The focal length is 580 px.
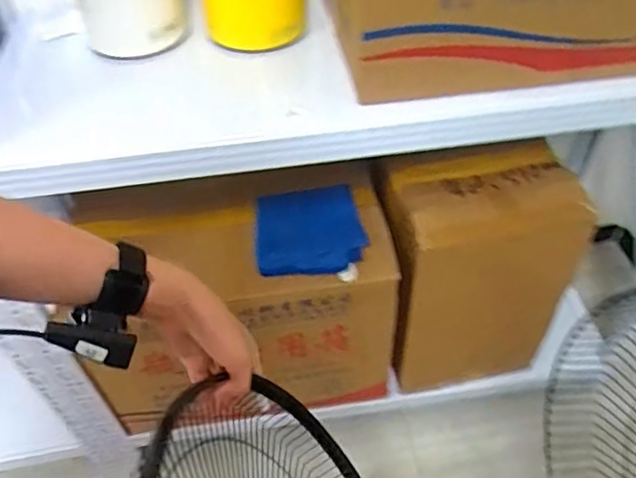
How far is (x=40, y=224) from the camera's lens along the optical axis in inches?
16.65

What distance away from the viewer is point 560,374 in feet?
1.507

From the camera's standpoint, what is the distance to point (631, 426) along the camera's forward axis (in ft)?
1.468

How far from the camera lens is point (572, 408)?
0.478 m

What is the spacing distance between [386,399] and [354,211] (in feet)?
1.714

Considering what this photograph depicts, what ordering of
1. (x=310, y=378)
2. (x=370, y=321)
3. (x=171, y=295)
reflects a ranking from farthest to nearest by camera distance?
(x=310, y=378) → (x=370, y=321) → (x=171, y=295)

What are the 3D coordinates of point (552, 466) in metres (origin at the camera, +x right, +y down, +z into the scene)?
(0.204, 0.197, 0.510)

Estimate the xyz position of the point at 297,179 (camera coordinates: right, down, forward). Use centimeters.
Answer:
(-4.0, -11.3, 109.4)

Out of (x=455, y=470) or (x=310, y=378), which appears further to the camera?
(x=455, y=470)

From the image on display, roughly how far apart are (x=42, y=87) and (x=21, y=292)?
24.56 inches

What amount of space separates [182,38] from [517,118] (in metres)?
0.495

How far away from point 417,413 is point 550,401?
1.043 metres

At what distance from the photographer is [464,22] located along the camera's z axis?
667mm

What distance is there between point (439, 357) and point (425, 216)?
0.447 meters

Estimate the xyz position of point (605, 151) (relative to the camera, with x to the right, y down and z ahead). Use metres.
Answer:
(0.700, -0.215, 1.423)

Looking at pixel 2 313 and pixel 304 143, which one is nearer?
pixel 304 143

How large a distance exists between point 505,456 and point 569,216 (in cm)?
66.8

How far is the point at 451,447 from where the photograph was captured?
1410mm

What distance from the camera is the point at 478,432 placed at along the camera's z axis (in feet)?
4.636

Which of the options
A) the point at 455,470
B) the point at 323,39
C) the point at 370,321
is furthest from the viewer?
the point at 455,470

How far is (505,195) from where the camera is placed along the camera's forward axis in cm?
99.9

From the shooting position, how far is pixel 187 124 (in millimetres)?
972
